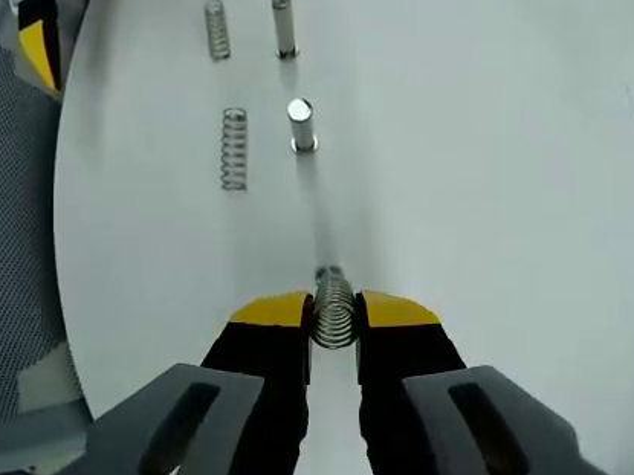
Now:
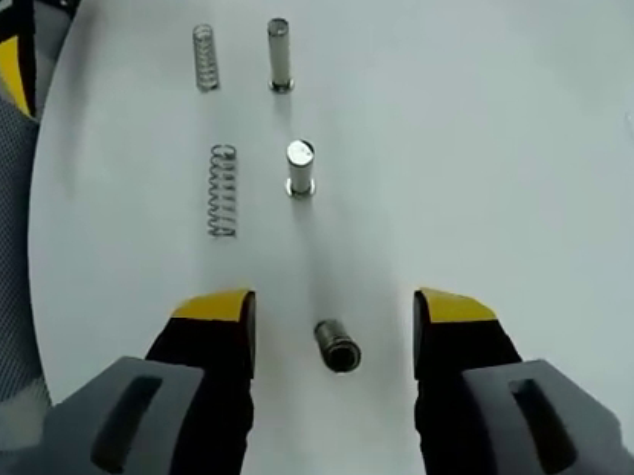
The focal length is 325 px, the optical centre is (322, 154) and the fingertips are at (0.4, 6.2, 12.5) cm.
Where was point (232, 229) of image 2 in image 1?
[242, 183]
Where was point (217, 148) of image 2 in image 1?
[229, 111]
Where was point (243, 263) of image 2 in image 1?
[253, 214]
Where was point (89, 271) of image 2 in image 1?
[111, 230]
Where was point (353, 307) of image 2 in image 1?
[354, 257]
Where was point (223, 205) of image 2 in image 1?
[234, 161]
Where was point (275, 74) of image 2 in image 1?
[281, 43]
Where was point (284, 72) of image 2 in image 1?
[289, 41]
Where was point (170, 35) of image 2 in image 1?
[183, 11]
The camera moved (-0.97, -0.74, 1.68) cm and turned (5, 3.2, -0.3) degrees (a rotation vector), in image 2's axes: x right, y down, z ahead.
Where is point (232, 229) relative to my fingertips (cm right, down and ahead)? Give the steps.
Match in image 1: (242, 183)
Lens distortion: too large to triangulate
Depth ≈ 17.8 cm
Right of the camera ≈ -5.2 cm
Down from the camera ≈ 4.3 cm
Offset = (right, down, depth) − fingertips = (-5.2, 4.3, 17.8) − (0.4, 6.2, 12.5) = (-5.6, -1.9, 5.3) cm
Is that point where the fingertips would close? no
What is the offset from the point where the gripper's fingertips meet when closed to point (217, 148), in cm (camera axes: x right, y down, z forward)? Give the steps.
Match in image 1: (229, 111)
Lens distortion: small
Corrected for the turn = (229, 111) rotated by (-5, -3.2, 0.3) degrees = (210, 139)
Shift in y = 139 − 148 = -9 px, too small to triangulate
Depth ≈ 19.5 cm
Right of the camera ≈ -6.5 cm
Down from the camera ≈ -0.3 cm
Offset = (right, down, depth) − fingertips = (-6.5, -0.3, 19.5) − (0.4, 6.2, 12.5) = (-6.9, -6.5, 7.0) cm
Is that point where the fingertips would close? no
